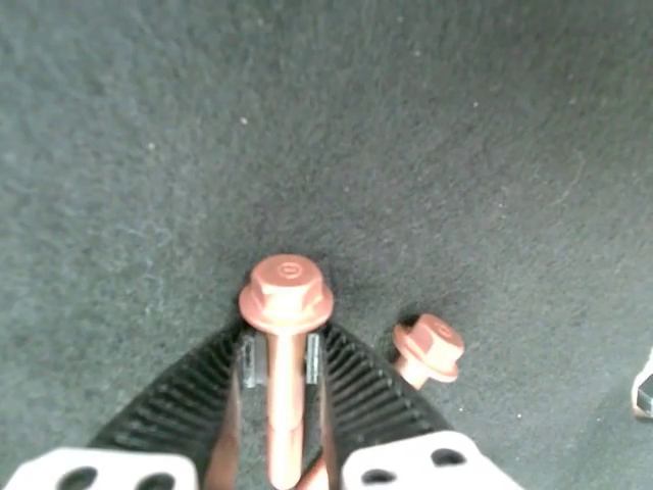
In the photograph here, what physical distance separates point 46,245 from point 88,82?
0.03 metres

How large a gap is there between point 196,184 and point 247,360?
0.04 metres

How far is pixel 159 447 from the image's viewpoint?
78mm

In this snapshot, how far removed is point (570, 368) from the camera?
0.544 ft

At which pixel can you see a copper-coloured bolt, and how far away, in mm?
[287, 296], 99 mm

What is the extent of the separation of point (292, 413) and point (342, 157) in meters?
0.07

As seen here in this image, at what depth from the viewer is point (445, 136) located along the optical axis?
4.14 inches

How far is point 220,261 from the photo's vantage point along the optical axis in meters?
0.10

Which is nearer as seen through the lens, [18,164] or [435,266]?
[18,164]

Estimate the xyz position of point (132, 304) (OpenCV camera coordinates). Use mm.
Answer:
(-41, 15, 104)

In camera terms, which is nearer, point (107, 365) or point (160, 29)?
point (160, 29)

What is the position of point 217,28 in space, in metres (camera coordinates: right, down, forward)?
(-0.017, -0.037, 0.082)

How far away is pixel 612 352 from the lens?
16.8cm

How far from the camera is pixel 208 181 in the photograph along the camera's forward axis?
0.311ft

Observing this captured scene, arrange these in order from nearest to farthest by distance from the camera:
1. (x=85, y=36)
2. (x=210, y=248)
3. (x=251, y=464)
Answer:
(x=85, y=36) < (x=210, y=248) < (x=251, y=464)

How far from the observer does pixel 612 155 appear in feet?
0.41

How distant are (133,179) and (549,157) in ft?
0.33

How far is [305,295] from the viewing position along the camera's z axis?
10.0 cm
